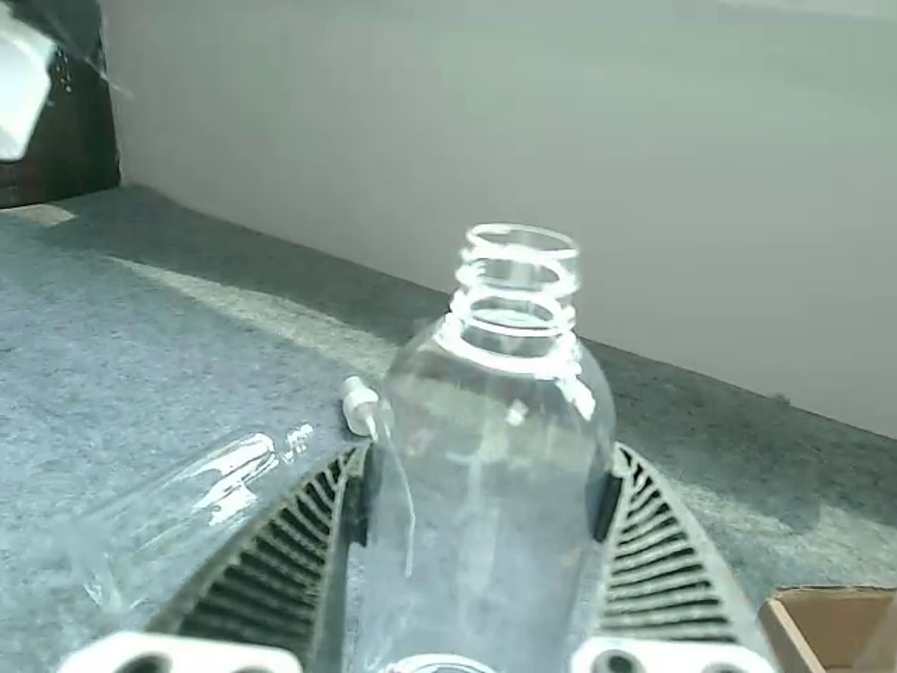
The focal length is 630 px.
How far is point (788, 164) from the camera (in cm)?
38.6
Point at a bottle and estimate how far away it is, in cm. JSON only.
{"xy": [491, 456], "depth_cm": 11.0}
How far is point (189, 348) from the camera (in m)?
0.421
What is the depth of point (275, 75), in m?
0.553
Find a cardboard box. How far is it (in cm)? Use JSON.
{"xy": [820, 627], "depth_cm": 24.3}
